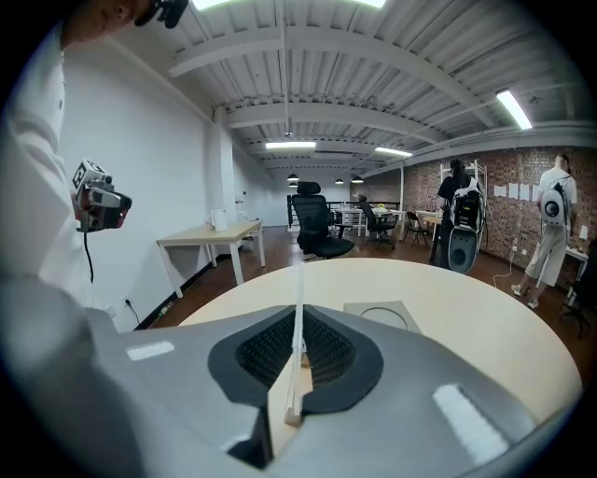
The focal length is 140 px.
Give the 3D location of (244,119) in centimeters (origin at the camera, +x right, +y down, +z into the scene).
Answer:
(-103.1, -220.3, 207.6)

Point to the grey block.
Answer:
(382, 316)

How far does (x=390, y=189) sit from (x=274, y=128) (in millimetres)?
4813

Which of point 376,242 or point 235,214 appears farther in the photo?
point 376,242

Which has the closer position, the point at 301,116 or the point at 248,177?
the point at 301,116

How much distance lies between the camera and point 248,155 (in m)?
3.840

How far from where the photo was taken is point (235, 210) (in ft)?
9.041

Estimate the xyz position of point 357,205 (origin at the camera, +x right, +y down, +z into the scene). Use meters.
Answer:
(1.935, -1.088, 4.496)

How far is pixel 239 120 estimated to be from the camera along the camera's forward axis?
2.072 m

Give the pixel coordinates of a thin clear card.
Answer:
(298, 298)

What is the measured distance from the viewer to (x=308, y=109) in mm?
2068

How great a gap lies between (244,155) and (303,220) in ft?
11.420

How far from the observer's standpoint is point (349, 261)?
600mm

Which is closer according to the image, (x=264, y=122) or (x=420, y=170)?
(x=264, y=122)

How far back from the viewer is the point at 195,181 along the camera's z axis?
1.763 m

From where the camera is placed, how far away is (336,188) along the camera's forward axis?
558.9cm

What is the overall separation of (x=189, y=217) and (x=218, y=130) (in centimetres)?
162.6

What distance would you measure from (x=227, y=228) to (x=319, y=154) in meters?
4.401

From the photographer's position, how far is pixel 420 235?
3.341m

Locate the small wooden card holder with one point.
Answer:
(296, 397)
